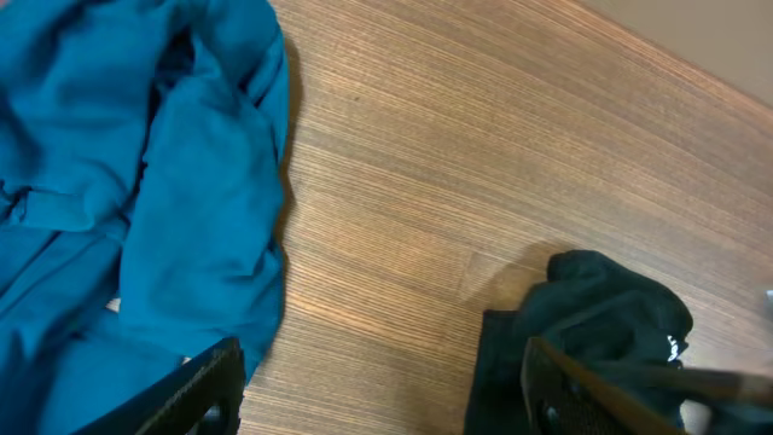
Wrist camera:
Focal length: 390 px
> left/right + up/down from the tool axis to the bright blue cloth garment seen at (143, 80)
left: 5.9 inches, then up: 1.7 inches
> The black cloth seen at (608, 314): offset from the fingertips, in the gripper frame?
right: 7.2 inches, then down: 5.6 inches, then forward: 7.3 inches
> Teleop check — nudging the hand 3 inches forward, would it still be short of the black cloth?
yes
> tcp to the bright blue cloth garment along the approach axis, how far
approx. 7.1 inches
